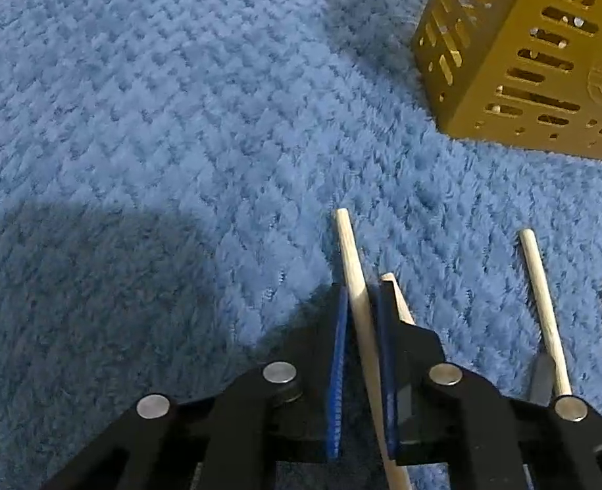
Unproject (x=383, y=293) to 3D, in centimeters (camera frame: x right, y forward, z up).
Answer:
(2.4, 11.7, -1.4)

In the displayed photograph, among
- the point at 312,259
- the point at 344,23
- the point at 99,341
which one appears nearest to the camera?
the point at 99,341

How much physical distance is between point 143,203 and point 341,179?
7.5cm

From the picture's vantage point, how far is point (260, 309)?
0.420 feet

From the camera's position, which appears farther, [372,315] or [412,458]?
[372,315]

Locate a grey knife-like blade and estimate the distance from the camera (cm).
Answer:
(542, 379), 12.4 cm

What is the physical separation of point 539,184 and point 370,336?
0.378ft

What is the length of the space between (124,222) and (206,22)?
120mm

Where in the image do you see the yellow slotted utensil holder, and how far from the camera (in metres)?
[577,19], 0.111 metres

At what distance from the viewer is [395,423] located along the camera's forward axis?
7.3 cm

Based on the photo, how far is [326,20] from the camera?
19.9 centimetres

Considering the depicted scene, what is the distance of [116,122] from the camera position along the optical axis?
15.3 cm

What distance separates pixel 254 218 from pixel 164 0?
151 millimetres

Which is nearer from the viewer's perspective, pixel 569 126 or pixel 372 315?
pixel 372 315

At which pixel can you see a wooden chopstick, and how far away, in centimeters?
(354, 277), 13.1 centimeters

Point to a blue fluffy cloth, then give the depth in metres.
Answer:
[99, 92], 0.159 metres

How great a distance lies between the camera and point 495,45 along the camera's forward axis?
12.5cm

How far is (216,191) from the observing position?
14.5cm

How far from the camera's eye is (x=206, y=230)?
0.138 m

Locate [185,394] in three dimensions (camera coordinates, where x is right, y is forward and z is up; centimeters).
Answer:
(-3.5, 11.3, -4.5)

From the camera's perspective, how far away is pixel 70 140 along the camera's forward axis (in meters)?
0.146
